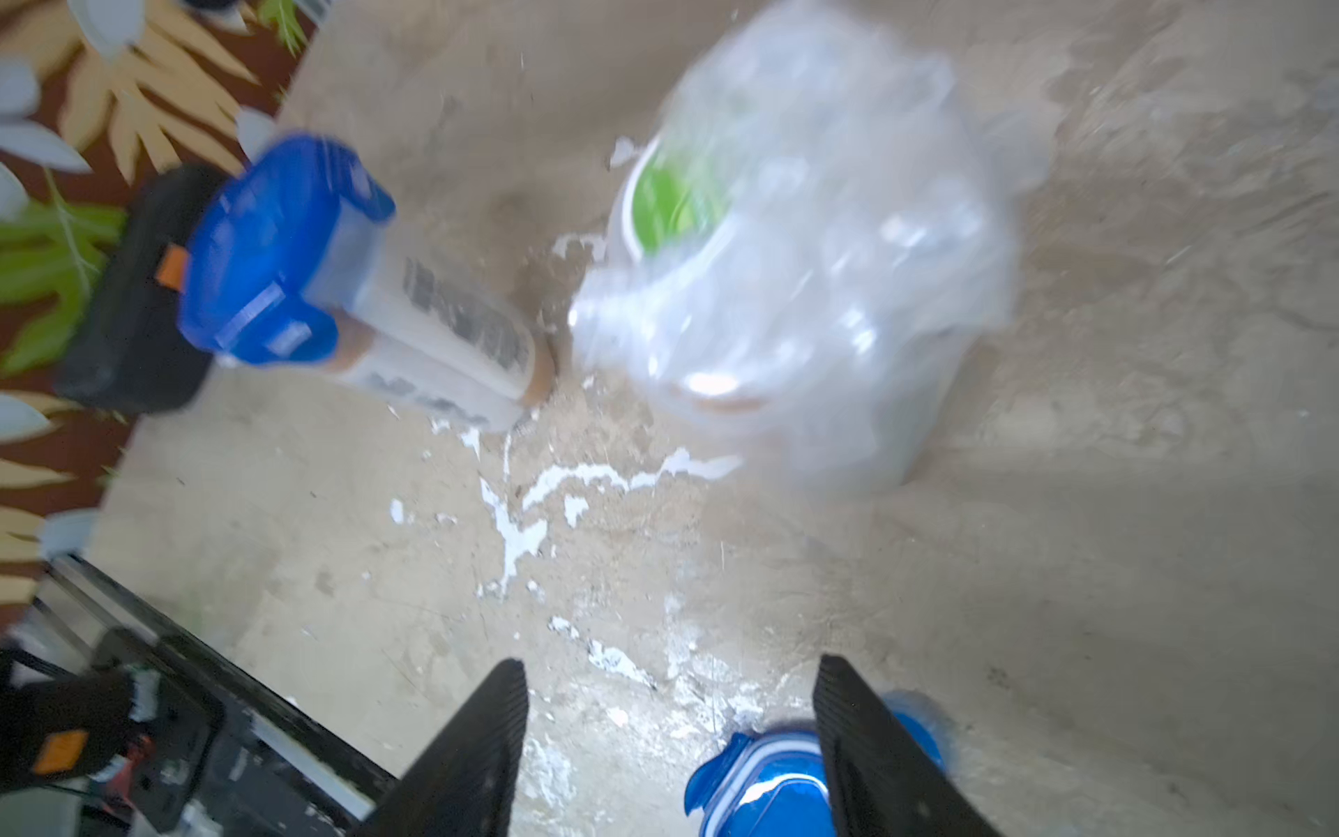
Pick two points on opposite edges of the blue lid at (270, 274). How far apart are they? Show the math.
True size ≈ 8.4 cm
Endpoints: (235, 357), (329, 138)
Size in the image = √((329 − 235)² + (357 − 138)²) = 238 px
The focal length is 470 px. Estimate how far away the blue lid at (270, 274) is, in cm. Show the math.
Distance from the camera = focal length × true size / size in the image = 470 × 8.4 / 238 = 16.6 cm
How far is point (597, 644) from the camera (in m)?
0.23
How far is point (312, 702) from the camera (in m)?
0.30
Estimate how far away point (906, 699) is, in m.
0.18
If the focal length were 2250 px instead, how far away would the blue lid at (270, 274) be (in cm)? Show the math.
Distance from the camera = focal length × true size / size in the image = 2250 × 8.4 / 238 = 79.4 cm
